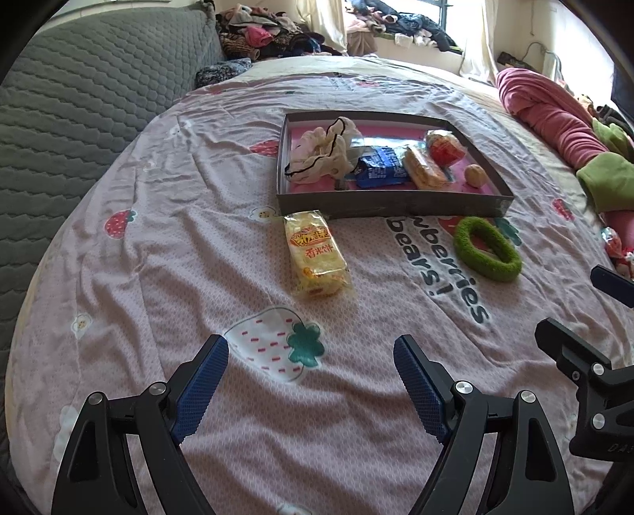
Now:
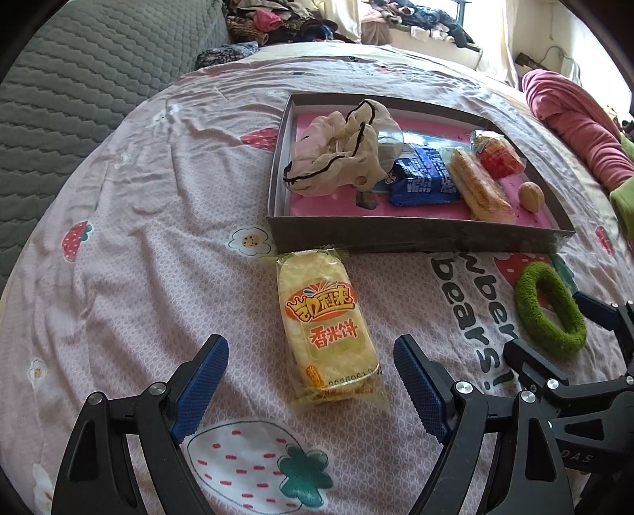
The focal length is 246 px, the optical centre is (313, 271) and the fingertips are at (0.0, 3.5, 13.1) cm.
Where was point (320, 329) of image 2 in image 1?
[311, 249]
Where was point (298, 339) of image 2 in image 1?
[298, 255]
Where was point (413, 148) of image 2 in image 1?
[374, 149]
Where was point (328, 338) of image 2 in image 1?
[316, 253]
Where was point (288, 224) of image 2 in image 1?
[289, 199]
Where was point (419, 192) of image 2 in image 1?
[378, 178]
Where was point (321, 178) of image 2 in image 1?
[310, 172]
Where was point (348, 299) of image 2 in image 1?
[327, 234]
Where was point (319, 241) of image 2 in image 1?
[310, 209]
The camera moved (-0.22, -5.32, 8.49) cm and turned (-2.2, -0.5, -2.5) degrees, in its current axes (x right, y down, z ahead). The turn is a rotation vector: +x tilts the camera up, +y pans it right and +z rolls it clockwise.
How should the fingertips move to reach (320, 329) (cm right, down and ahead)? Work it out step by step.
Match in image 1: (311, 249)
Lens distortion: small
Corrected for the turn = (311, 249) rotated by (2.2, 0.5, 2.5) degrees = (314, 239)
Parallax in y = 239 - 329 = -90 px
Pixels from centre = 239 - 271 = -32 px
Depth = (focal length * move down - pixels from centre * move ahead) / parallax = (246 * (-5.32) - (-32) * 8.49) / (-90) = (-1308.72 - (-271.68)) / (-90) = -1037.04 / (-90) = 11.5 cm
Right of the camera = (x - centre x) * depth / focal length = (320 - 313) * 11.5 / 246 = 0.3 cm
Down from the camera = (y - centre y) * depth / focal length = (329 - 271) * 11.5 / 246 = 2.7 cm
From the fingertips = (right, down, depth) - fingertips = (0.3, 2.7, 11.5) - (0.0, 3.5, 13.1) = (0.3, -0.8, -1.6) cm
Is that point where the fingertips would close? maybe
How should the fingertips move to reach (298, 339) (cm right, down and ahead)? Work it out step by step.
Match in image 1: (298, 255)
Lens distortion: small
Corrected for the turn = (298, 255) rotated by (2.2, 0.5, 2.5) degrees = (301, 245)
Parallax in y = 245 - 339 = -94 px
Pixels from centre = 245 - 271 = -26 px
Depth = (focal length * move down - pixels from centre * move ahead) / parallax = (246 * (-5.32) - (-26) * 8.49) / (-94) = (-1308.72 - (-220.74)) / (-94) = -1087.98 / (-94) = 11.6 cm
Right of the camera = (x - centre x) * depth / focal length = (298 - 313) * 11.6 / 246 = -0.7 cm
Down from the camera = (y - centre y) * depth / focal length = (339 - 271) * 11.6 / 246 = 3.2 cm
From the fingertips = (right, down, depth) - fingertips = (-0.7, 3.2, 11.6) - (0.0, 3.5, 13.1) = (-0.7, -0.3, -1.5) cm
Is that point where the fingertips would close? yes
